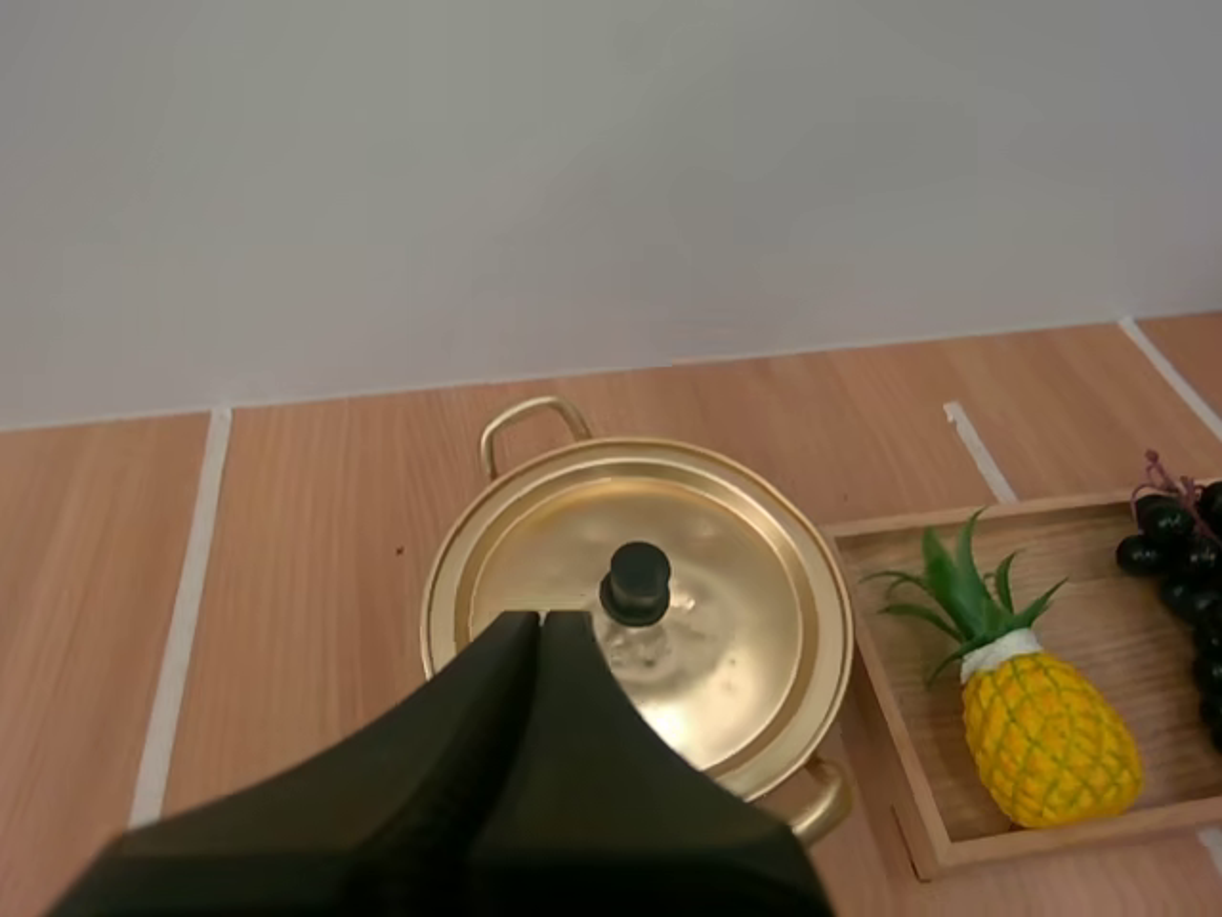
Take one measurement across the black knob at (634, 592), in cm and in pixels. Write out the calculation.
Physical size ≈ 3.5 cm
Endpoints: (632, 627), (638, 541)
Apparent size = sqrt((638 - 632)^2 + (627 - 541)^2) = 86 px
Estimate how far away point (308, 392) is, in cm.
45.0
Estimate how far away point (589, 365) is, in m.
0.474
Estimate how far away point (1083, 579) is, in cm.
38.5
